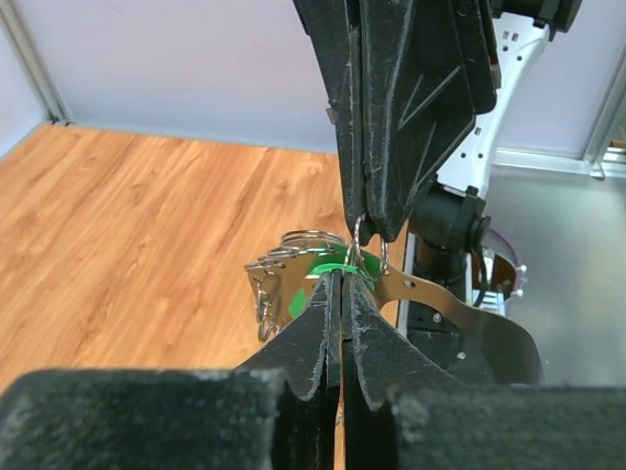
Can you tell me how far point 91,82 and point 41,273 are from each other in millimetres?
429

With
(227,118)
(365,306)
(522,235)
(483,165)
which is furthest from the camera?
(227,118)

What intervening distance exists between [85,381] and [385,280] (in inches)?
5.04

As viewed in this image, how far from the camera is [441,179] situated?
0.514 metres

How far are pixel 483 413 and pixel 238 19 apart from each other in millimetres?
830

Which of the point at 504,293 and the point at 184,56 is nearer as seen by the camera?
the point at 504,293

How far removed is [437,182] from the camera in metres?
0.524

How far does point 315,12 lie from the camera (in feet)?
0.537

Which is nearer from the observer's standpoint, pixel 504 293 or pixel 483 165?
pixel 483 165

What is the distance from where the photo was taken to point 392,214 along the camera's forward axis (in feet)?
0.488

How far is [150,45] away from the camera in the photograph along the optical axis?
837mm

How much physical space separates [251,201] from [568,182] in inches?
20.29

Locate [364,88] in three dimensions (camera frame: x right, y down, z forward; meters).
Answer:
(0.017, -0.048, 0.153)

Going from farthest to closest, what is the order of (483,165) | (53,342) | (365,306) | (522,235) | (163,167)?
(163,167) > (522,235) > (53,342) > (483,165) > (365,306)

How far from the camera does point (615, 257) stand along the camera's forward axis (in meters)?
0.633

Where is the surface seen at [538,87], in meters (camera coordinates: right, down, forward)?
(0.358, -0.234, 0.725)

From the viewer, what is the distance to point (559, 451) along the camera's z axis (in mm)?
30

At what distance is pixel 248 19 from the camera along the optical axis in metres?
0.764

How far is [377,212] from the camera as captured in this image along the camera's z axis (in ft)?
0.476

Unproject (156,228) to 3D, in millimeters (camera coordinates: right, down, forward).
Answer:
(-228, -10, 713)

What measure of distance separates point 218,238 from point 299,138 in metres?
0.304

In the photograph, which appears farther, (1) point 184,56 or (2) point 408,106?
(1) point 184,56

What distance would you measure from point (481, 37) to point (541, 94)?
65.2cm
